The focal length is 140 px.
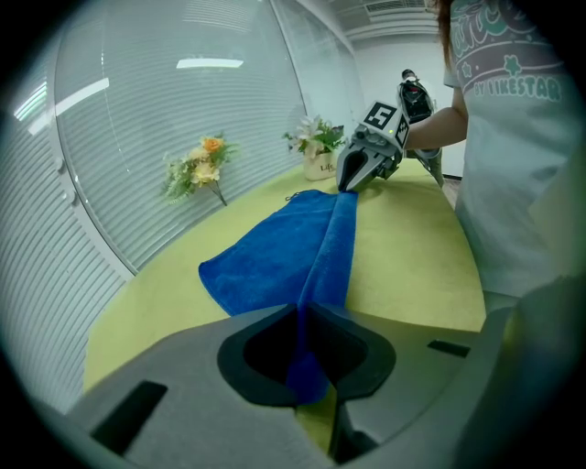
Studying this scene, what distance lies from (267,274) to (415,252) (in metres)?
0.180

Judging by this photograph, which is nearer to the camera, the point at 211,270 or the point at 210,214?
the point at 211,270

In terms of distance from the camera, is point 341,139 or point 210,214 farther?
point 210,214

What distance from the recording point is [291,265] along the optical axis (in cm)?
16.5

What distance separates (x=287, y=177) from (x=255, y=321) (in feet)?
1.851

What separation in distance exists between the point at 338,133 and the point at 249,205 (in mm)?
343

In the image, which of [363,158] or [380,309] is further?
[363,158]

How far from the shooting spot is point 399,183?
0.285 m

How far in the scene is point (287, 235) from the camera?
214 mm

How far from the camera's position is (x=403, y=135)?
0.190 metres

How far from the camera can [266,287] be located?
0.481 ft

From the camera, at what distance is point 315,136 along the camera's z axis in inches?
12.74

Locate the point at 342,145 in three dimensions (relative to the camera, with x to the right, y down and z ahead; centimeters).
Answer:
(13.3, -26.2, 35.2)

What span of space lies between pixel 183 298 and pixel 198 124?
20.04 inches

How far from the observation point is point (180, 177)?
0.939ft

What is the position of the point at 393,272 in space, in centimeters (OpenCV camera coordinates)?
(10.1, 4.0, 12.6)

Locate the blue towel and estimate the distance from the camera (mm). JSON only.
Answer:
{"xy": [274, 256], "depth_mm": 184}

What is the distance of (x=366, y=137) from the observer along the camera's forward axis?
0.746ft
